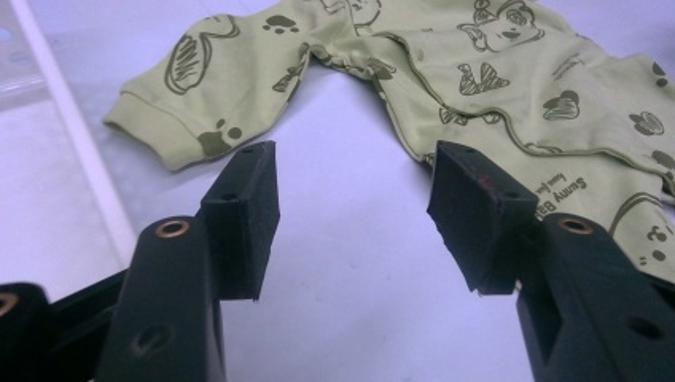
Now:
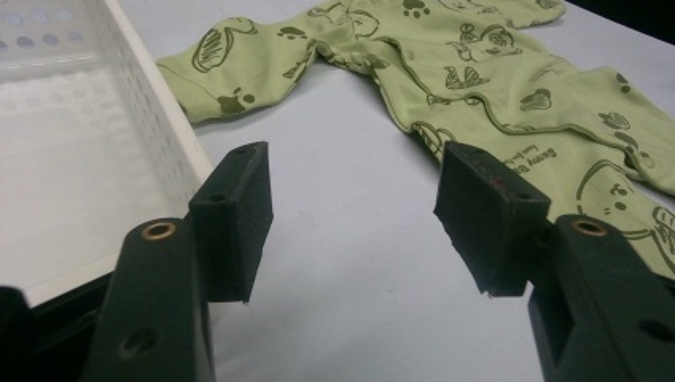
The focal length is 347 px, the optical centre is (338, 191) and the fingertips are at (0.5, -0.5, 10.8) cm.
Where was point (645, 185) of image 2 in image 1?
out of view
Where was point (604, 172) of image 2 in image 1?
[640, 209]
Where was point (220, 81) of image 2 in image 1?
[200, 109]
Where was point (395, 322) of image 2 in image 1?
out of view
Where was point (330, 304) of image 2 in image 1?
out of view
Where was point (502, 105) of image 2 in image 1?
[524, 117]
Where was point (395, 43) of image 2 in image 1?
[401, 41]
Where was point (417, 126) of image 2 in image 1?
[430, 155]
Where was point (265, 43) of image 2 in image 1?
[249, 45]
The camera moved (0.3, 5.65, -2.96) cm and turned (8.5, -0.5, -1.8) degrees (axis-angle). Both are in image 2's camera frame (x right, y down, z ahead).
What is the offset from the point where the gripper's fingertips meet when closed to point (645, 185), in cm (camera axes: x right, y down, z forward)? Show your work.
Same point in image 1: out of view, so can't triangulate
Depth by eye ≈ 24.8 cm
Right of the camera ≈ 22.2 cm
Down from the camera ≈ -0.4 cm
Offset = (right, down, depth) - fingertips = (22.2, -0.4, 24.8) - (0.5, -0.5, 10.8) = (21.7, 0.1, 14.0) cm
Between the fingers? no
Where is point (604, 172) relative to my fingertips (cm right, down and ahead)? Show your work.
Same point in image 1: (640, 209)
Lens distortion: small
Without the rotation = (640, 209) rotated by (-8.5, 0.5, 1.8) degrees = (650, 272)
Shift in y = 272 - 172 = 100 px
Pixels from centre = 272 - 191 = 81 px
Depth = (focal length · move down - pixels from centre · move ahead) / shift = (347 · 5.65 - 81 · (-2.96)) / 100 = (1960.55 - (-239.76)) / 100 = 2200.31 / 100 = 22.0 cm
Right of the camera ≈ 17.1 cm
Down from the camera ≈ -1.2 cm
Offset = (right, down, depth) - fingertips = (17.1, -1.2, 22.0) - (0.5, -0.5, 10.8) = (16.6, -0.7, 11.2) cm
Between the fingers? no
